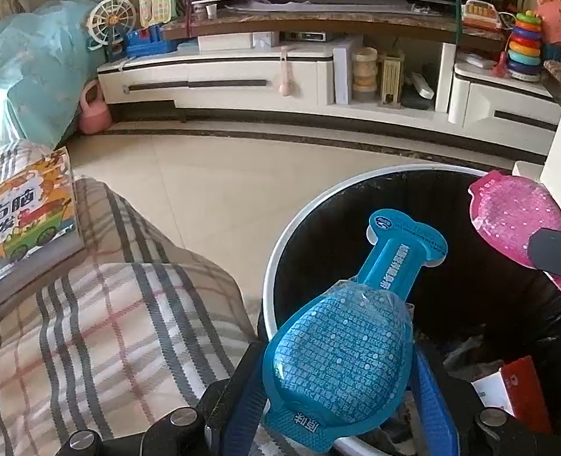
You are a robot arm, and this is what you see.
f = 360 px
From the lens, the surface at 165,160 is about 135.3 cm away.
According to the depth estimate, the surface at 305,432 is 9.0 cm from the camera.
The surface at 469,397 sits 7.6 cm from the camera.
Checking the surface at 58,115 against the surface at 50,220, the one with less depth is the surface at 50,220.
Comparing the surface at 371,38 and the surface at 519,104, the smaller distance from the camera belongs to the surface at 519,104.
